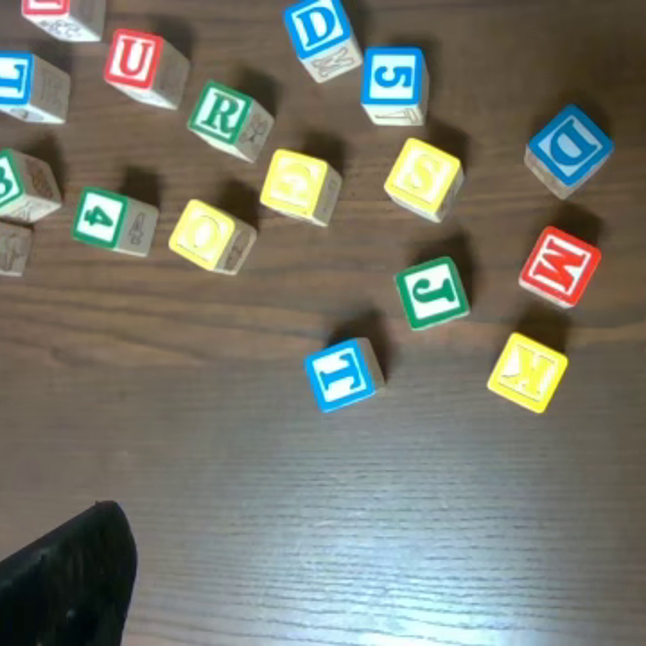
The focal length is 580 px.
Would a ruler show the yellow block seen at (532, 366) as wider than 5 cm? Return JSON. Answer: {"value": false}
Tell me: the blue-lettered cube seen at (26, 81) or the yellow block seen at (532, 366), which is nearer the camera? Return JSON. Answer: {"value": "yellow block"}
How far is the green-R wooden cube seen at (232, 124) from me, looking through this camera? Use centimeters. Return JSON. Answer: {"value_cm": 30.7}
